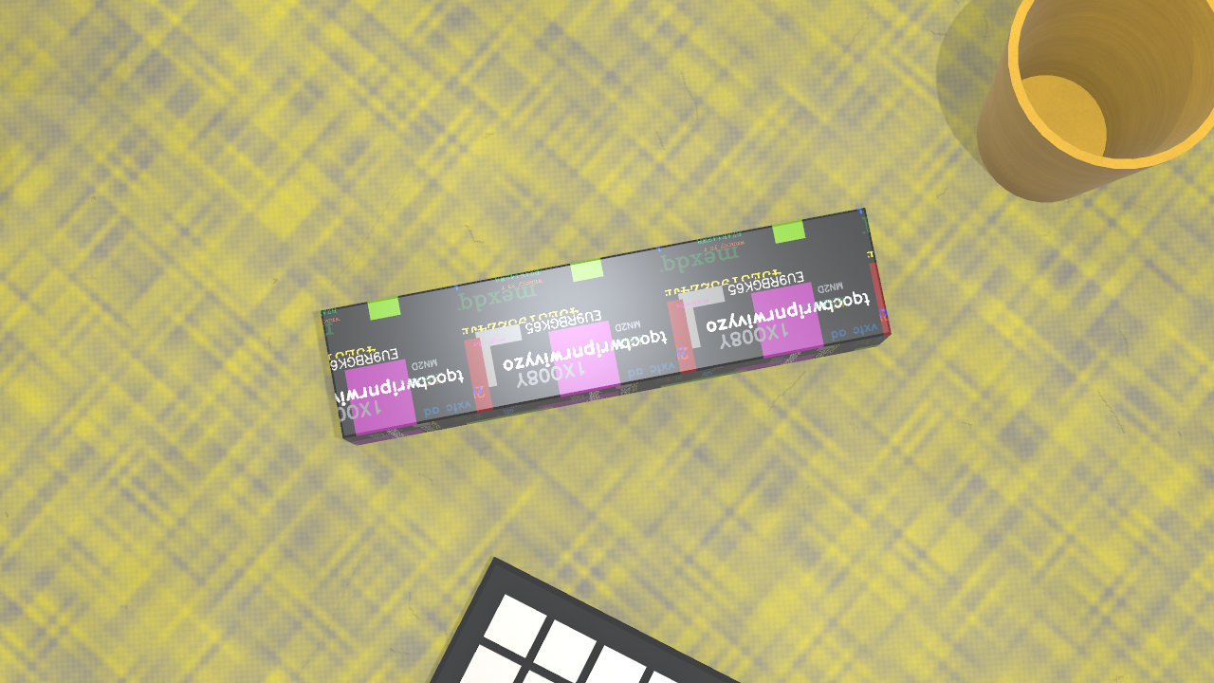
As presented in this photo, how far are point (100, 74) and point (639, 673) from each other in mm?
288

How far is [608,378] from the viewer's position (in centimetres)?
68.6

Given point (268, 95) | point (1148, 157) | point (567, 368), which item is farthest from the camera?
point (268, 95)

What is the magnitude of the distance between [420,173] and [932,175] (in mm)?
183

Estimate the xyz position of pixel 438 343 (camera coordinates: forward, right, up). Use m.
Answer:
(0.687, -0.056, -0.001)

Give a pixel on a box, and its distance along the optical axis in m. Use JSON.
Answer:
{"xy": [605, 327], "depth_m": 0.688}

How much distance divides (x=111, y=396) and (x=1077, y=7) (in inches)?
14.05

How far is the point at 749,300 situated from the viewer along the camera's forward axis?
2.260 ft

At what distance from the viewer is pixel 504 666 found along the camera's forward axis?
697 millimetres

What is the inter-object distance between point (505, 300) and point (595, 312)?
0.099 feet

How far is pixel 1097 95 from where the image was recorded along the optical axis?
728mm

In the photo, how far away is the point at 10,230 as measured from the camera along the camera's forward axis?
2.401ft

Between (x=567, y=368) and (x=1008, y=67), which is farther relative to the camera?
(x=567, y=368)

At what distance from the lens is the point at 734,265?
690 millimetres

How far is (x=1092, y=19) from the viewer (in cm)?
67.8

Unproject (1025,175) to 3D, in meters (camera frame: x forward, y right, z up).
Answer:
(0.687, 0.140, 0.056)

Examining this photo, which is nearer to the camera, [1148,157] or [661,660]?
[1148,157]

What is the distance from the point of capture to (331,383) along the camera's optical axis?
725 mm
